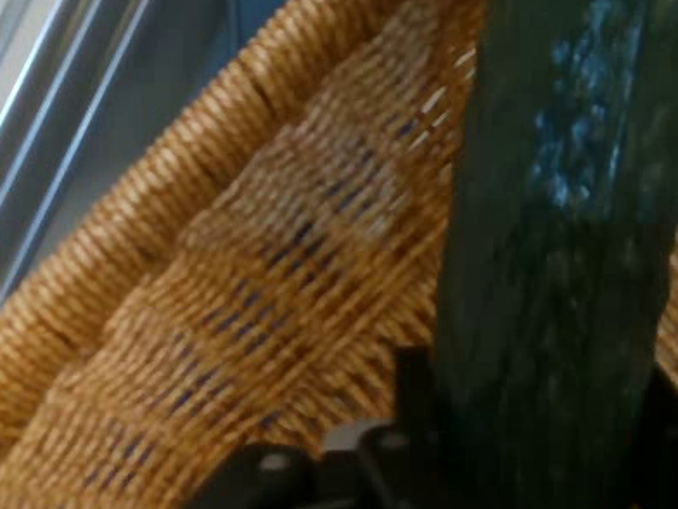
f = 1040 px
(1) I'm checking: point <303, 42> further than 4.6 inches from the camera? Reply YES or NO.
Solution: YES
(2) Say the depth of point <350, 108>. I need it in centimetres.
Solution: Estimated at 23.5 centimetres.
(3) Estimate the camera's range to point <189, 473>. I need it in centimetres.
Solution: 26.1 centimetres, roughly.
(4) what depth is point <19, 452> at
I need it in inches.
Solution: Roughly 9.3 inches.
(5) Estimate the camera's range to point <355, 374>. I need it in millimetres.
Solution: Close to 262 millimetres.
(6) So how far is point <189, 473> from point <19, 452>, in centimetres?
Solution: 4.4 centimetres or so.
